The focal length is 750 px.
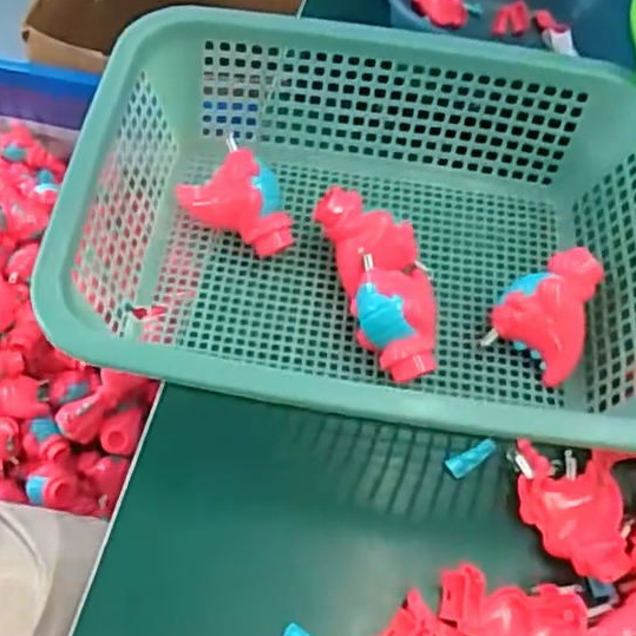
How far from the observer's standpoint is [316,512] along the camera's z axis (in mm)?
445

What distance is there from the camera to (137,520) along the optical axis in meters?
0.435

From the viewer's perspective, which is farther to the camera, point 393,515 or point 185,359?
point 393,515

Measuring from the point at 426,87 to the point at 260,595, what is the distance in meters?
0.342

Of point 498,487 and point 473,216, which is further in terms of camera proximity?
point 473,216

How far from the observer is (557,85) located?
0.501 meters

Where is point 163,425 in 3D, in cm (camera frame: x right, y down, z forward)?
(-9.1, 6.3, 43.3)

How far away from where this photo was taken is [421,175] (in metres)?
0.550

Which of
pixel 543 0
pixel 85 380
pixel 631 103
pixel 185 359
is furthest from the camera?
pixel 85 380

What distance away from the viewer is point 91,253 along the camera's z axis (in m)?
0.415

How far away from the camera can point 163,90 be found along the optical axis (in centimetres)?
50.2

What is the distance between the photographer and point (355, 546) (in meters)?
0.441

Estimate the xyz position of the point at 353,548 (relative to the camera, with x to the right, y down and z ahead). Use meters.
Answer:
(0.020, 0.135, 0.441)

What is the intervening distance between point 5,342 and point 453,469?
59.7 cm

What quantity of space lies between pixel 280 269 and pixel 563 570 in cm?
24.3

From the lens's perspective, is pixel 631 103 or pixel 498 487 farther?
pixel 631 103

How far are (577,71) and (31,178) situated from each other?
2.426 feet

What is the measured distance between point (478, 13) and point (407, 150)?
20.2 cm

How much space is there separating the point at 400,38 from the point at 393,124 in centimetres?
6.0

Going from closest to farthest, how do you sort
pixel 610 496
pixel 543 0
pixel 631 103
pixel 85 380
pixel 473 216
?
pixel 610 496
pixel 631 103
pixel 473 216
pixel 543 0
pixel 85 380

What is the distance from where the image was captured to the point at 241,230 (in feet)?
1.590

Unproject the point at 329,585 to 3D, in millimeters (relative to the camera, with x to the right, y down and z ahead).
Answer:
(6, 156, 437)

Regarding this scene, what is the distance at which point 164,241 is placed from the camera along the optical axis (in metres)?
0.497
